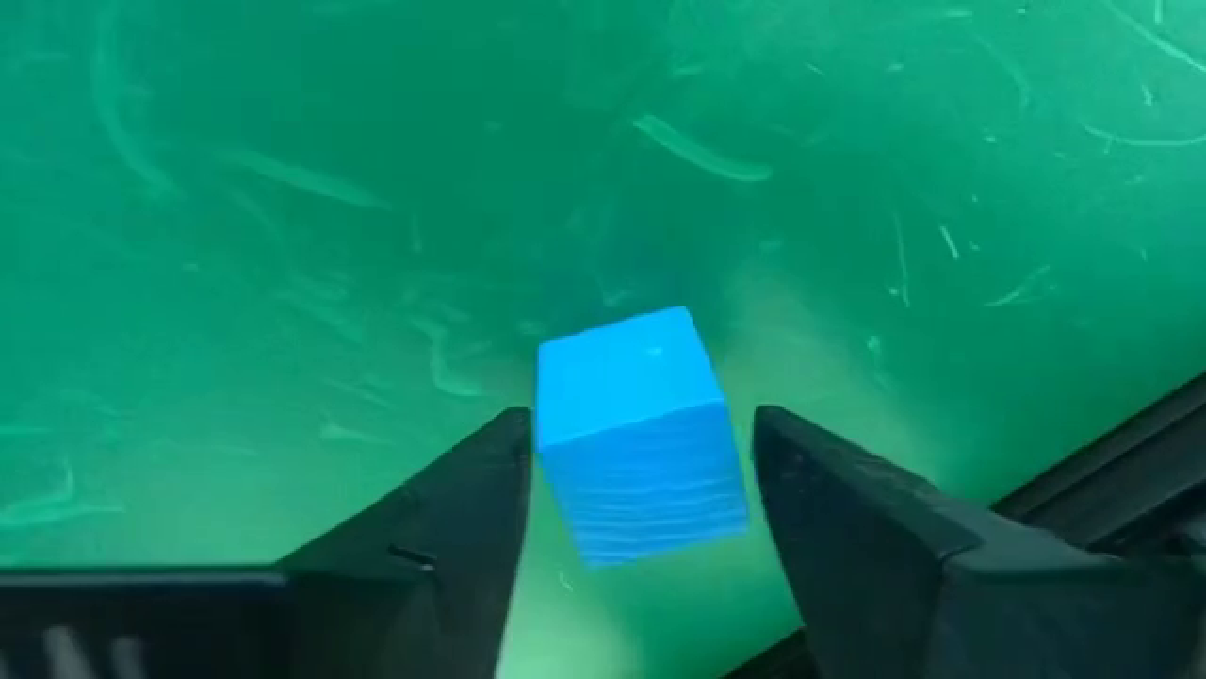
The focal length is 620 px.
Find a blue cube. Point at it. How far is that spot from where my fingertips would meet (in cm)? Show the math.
Where the fingertips would meet: pixel (659, 441), depth ≈ 10.9 cm
Blue cube: pixel (635, 434), depth ≈ 9.9 cm
Forward = object depth − fingertip depth = 9.9 − 10.9 = -1.0 cm
Right of the fingertips ≈ -0.5 cm
Down from the fingertips ≈ -0.3 cm
Straight-line distance = √(forward² + right² + down²) = √((-1.0)² + (-0.5)² + (-0.3)²) = 1.2 cm
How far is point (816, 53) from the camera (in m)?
0.097
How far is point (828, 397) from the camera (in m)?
0.130
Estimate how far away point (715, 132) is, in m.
0.102
